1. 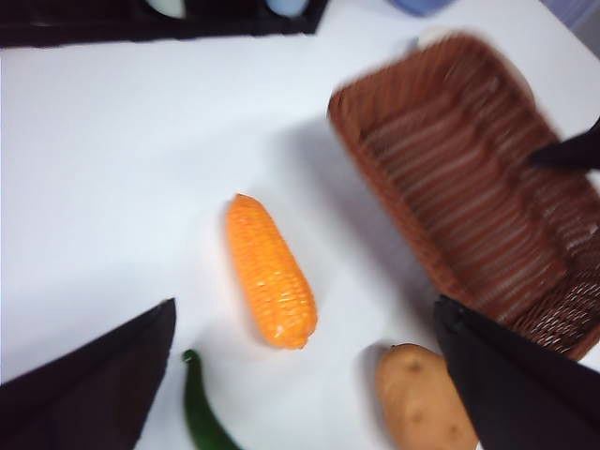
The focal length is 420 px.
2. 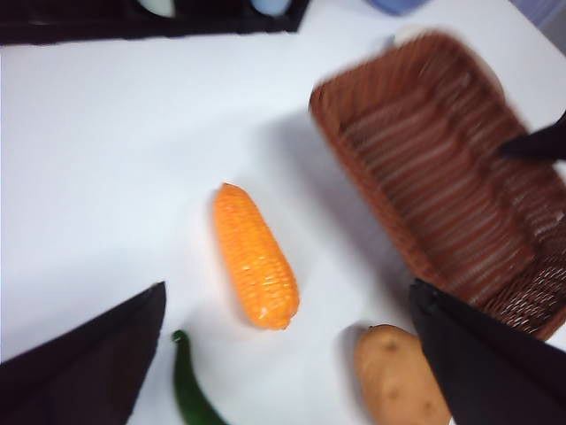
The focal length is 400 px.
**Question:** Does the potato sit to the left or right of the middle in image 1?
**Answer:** right

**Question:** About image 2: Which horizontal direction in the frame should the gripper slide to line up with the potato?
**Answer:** right

